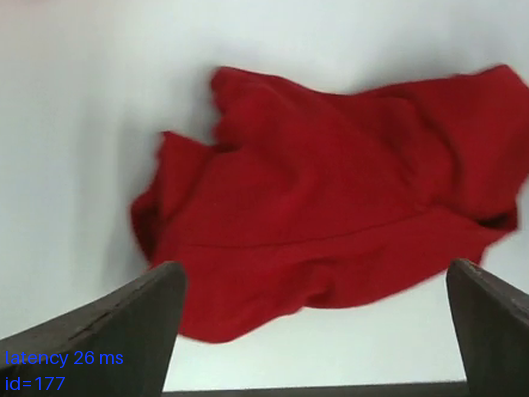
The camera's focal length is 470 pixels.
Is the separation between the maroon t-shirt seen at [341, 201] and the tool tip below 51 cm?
Yes.
